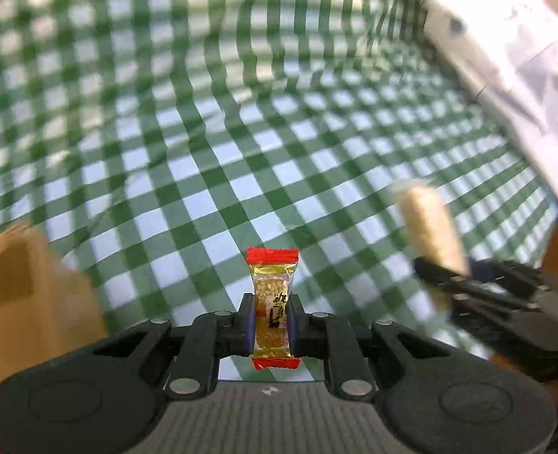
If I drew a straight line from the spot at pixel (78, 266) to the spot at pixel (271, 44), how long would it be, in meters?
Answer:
0.461 m
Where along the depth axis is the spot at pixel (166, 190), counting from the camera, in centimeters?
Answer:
32.3 cm
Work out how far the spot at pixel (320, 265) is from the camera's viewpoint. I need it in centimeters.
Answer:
31.6 cm
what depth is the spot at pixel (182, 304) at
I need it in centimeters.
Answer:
27.0 cm
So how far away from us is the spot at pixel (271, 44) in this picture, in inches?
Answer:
17.7 in
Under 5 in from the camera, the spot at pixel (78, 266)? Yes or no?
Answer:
no
